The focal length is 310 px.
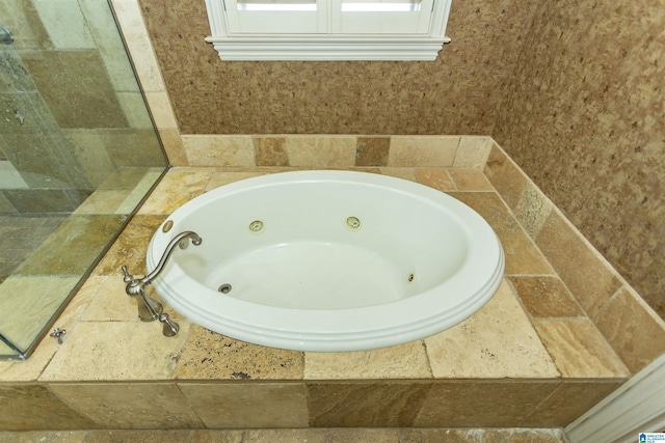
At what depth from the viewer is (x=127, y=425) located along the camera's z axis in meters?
0.95

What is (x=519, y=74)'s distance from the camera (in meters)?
1.32

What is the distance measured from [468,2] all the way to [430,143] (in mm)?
580

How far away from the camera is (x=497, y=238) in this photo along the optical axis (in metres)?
1.12

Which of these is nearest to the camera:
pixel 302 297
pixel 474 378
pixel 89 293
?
pixel 474 378

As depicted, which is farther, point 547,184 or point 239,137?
point 239,137

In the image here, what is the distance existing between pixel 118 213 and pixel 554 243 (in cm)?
171

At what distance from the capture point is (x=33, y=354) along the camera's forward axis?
0.81 metres

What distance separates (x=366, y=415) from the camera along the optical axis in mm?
924

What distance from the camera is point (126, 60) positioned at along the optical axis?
132 cm

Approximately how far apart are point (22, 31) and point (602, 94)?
6.85 feet

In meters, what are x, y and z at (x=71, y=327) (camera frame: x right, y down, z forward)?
(-0.73, 0.30, 0.87)

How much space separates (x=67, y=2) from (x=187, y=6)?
501 mm

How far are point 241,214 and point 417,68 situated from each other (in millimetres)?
1012

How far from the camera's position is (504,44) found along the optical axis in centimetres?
130

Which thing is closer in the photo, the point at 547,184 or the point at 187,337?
the point at 187,337

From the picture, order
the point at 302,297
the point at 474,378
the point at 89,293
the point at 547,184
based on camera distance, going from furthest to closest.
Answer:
the point at 302,297
the point at 547,184
the point at 89,293
the point at 474,378

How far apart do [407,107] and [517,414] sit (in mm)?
1243

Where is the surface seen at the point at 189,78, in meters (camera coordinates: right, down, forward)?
(-0.63, -0.63, 1.36)

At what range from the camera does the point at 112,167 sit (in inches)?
59.9

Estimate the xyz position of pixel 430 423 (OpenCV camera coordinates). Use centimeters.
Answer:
(31, 64, 97)

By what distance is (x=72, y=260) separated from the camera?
1098 mm

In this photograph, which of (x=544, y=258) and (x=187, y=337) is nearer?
(x=187, y=337)
